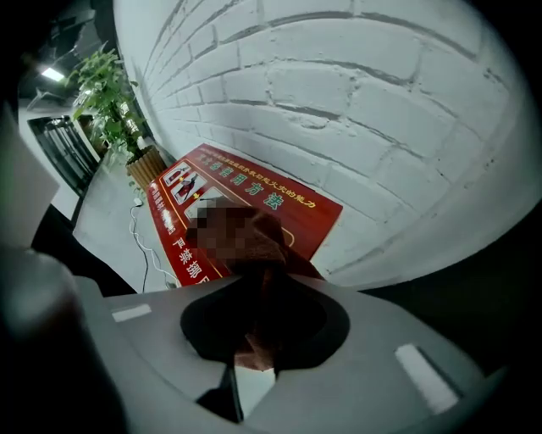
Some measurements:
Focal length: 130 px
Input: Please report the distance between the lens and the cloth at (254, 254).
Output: About 0.100 m.
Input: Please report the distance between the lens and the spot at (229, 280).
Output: About 0.085 m.
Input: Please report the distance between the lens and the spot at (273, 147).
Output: About 0.221 m.
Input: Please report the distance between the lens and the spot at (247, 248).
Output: About 0.104 m.
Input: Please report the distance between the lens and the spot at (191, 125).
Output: About 0.378 m.
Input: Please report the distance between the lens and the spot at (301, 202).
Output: About 0.145 m.
